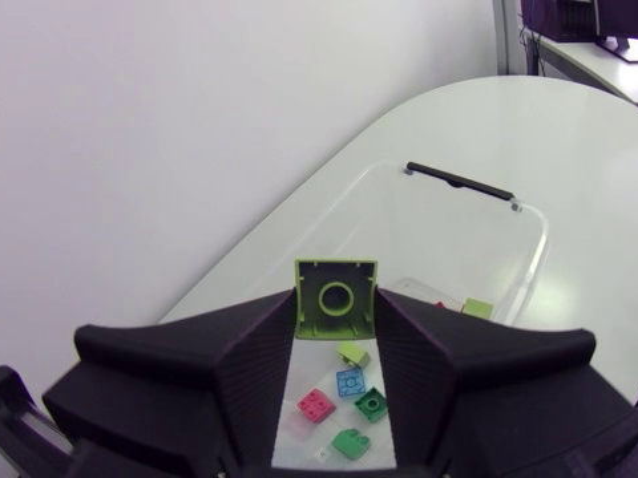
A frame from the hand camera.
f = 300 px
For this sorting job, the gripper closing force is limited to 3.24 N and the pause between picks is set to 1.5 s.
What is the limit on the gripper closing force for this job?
3.24 N

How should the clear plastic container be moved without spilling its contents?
It should be kept level and supported firmly from both sides while it is lifted slowly.

What's the distance from my viewpoint to the spot at (387,16)? Report lengths in millimeters.
574 millimeters

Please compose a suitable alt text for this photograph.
A black gripper grasps a toy brick over a transparent bin of colourful bricks on a white table.

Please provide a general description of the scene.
A dark two-fingered gripper holds a green toy brick above a clear plastic bin. Several colourful toy bricks lie inside the bin, which rests on a white table beside a pale wall.

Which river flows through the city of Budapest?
The Danube

